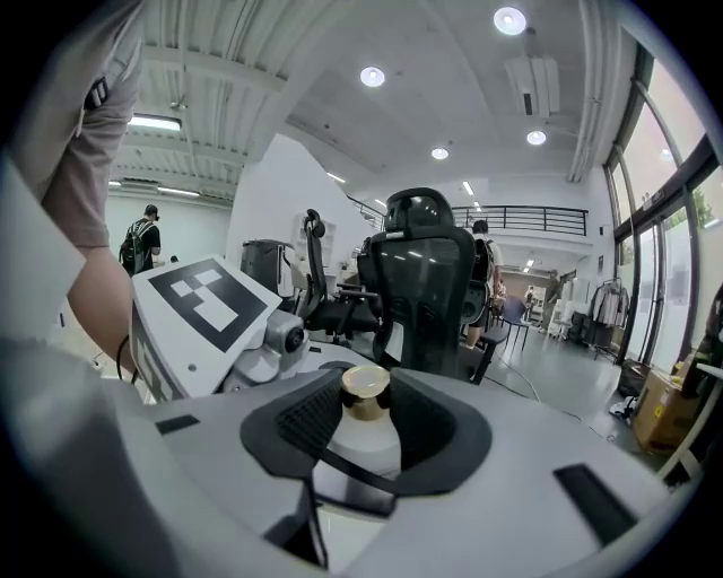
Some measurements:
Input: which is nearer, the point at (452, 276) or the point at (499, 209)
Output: point at (452, 276)
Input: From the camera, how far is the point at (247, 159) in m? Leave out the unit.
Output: 2.08
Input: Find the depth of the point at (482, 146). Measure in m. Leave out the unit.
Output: 3.95
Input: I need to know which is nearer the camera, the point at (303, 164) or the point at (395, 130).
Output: point at (303, 164)
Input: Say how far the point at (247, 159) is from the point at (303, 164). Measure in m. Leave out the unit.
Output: 1.40
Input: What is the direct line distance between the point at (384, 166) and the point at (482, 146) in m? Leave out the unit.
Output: 3.89
